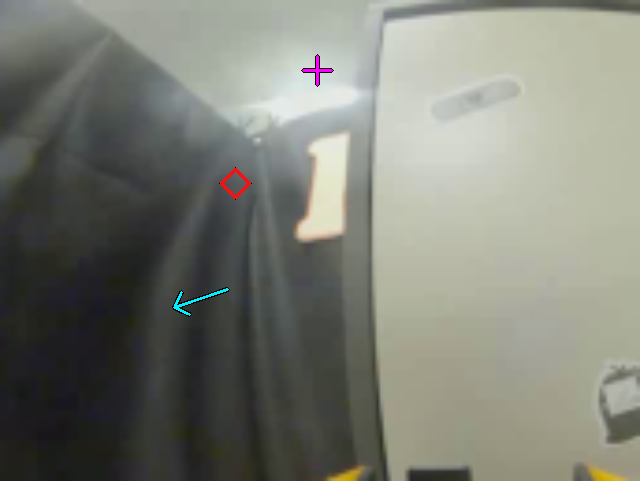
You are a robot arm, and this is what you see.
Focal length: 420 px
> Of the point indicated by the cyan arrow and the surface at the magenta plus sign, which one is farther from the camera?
The surface at the magenta plus sign.
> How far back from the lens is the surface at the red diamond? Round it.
Maybe 92 cm.
